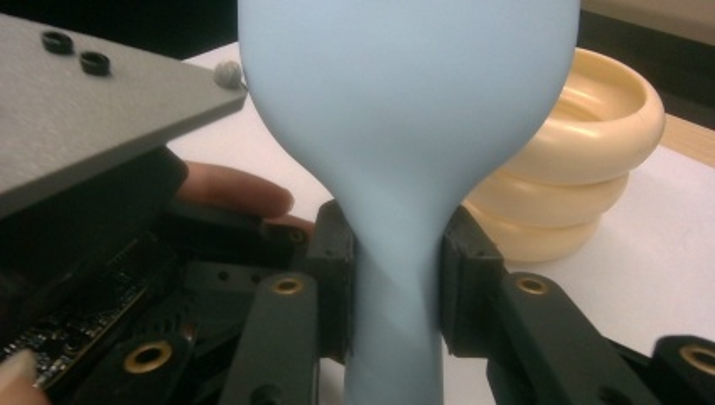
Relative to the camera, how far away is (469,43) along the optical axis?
0.234 ft

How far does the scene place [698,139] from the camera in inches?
13.63

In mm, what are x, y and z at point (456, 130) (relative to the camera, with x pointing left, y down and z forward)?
(-21, -15, 77)

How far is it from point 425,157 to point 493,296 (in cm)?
3.2

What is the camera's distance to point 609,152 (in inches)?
6.47

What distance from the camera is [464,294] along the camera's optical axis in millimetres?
76

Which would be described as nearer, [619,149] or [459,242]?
[459,242]

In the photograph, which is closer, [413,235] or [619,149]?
[413,235]

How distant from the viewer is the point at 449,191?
8.3 cm

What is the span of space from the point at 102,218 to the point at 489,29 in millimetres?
98

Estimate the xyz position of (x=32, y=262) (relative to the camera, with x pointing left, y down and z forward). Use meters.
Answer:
(0.068, 0.013, 0.077)

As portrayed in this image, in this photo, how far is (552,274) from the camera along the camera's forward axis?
227 mm

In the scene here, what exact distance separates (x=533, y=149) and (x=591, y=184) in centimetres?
4.3

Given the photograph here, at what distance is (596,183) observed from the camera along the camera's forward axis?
0.589 ft

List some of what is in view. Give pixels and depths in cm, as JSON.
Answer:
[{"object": "brush", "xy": [397, 127], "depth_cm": 7.7}, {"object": "cream ringed holder", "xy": [582, 159], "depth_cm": 16.6}]

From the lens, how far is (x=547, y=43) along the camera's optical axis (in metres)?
0.07

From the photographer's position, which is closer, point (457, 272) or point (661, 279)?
point (457, 272)
